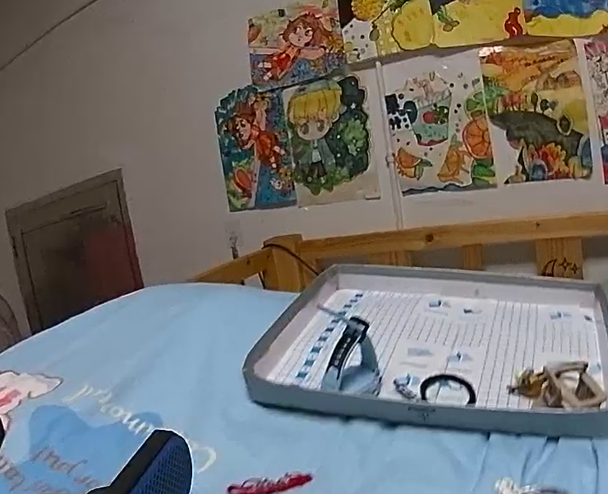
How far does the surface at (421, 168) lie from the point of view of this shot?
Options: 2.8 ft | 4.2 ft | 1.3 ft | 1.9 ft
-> 4.2 ft
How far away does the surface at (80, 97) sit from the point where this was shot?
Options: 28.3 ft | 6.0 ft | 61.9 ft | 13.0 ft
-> 6.0 ft
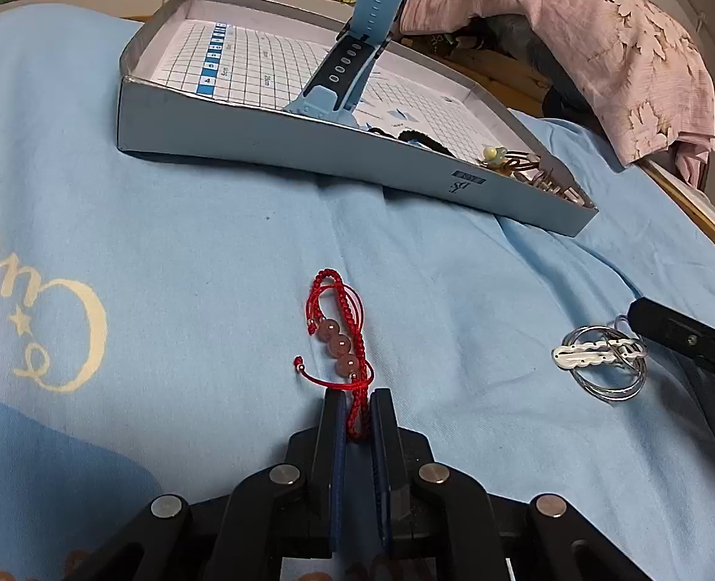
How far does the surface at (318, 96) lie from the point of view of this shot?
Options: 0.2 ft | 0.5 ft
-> 0.5 ft
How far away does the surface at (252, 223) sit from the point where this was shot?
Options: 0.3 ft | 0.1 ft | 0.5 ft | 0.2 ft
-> 0.5 ft
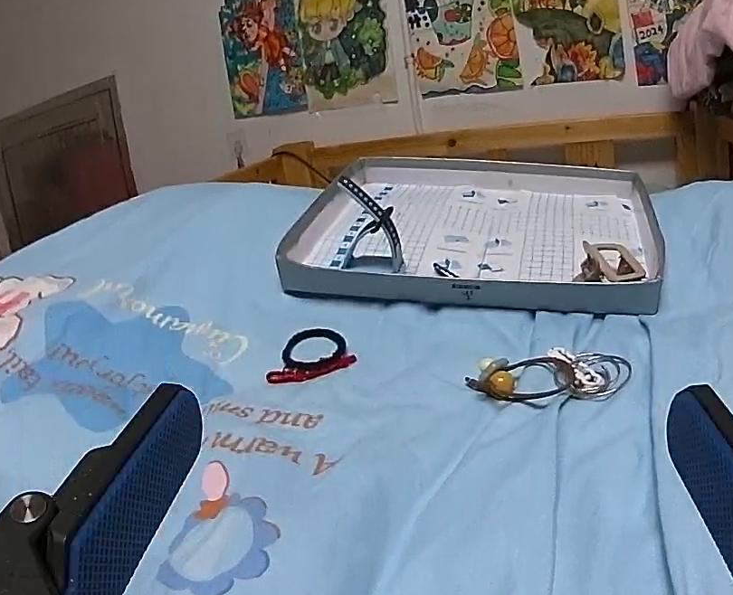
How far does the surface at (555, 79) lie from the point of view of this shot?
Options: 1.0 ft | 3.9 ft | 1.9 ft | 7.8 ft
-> 3.9 ft
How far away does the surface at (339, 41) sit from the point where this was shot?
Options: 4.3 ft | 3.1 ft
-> 4.3 ft
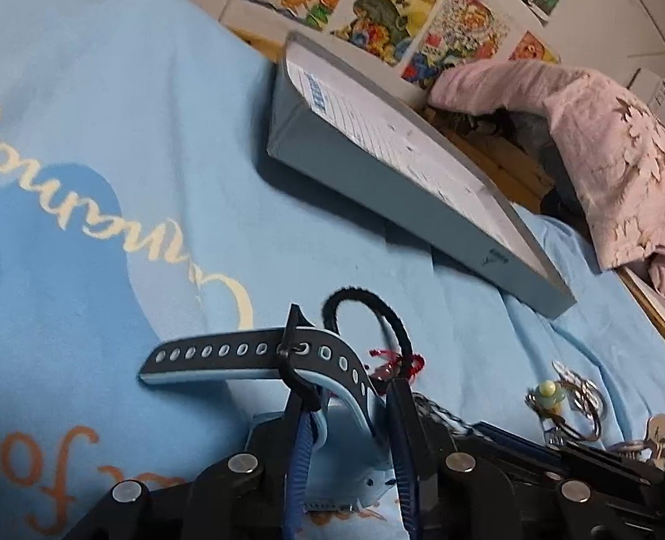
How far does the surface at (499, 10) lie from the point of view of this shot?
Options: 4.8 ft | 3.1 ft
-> 3.1 ft
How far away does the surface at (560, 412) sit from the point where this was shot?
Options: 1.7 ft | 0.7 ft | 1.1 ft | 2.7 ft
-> 0.7 ft
